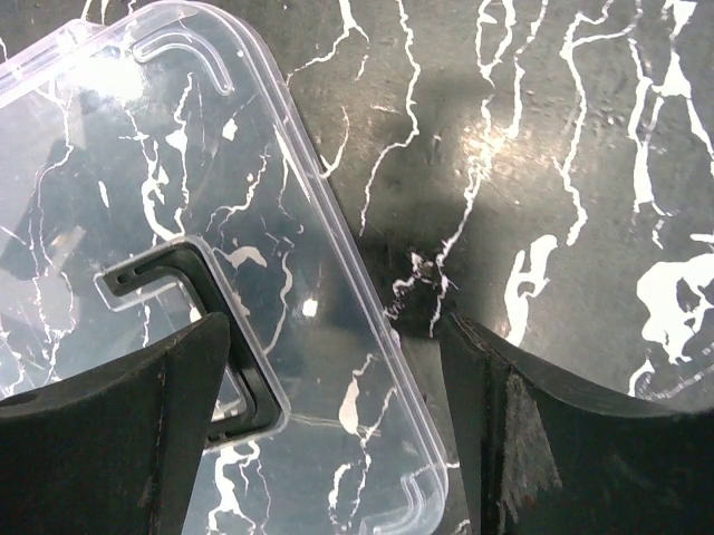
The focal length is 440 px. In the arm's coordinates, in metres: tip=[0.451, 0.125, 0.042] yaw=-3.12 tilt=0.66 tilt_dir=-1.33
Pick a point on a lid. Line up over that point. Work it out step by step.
Lid: at (167, 197)
Where the gripper would land: (345, 299)
Gap right in the picture ~ -0.070 m
Gap up in the picture ~ 0.039 m
Picture right, in the arm's axes = (cos(yaw), sin(yaw)) = (cos(-3.12), sin(-3.12)) = (-1.000, -0.022)
Picture up, in the arm's axes = (-sin(yaw), cos(yaw)) = (0.022, -1.000)
Move = gap right * picture right + gap up * picture up = -0.070 * (-1.000, -0.022) + 0.039 * (0.022, -1.000) = (0.071, -0.037) m
Target = tip + move = (0.451, 0.125) + (0.071, -0.037) = (0.522, 0.088) m
Distance to move = sqrt(0.071**2 + (-0.037)**2) = 0.080 m
Lined up already (within 0.02 m)? 0.080 >= 0.02, so no
